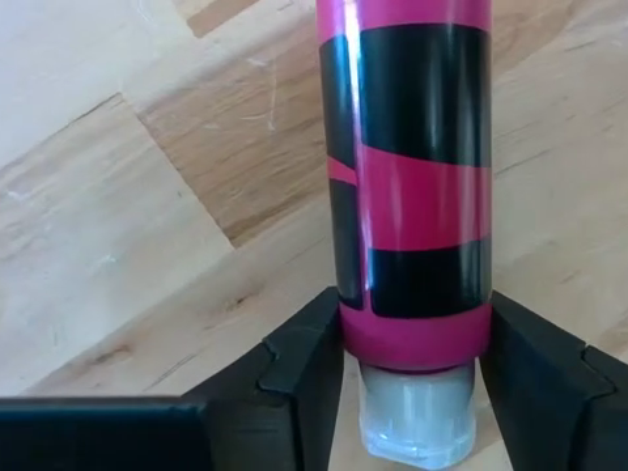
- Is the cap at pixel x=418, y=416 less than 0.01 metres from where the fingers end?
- No
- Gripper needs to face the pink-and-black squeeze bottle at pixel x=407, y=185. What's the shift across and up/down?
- Roughly 0.004 metres to the left and 0.039 metres up.
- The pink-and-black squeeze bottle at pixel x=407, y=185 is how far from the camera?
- Estimated at 0.074 metres.
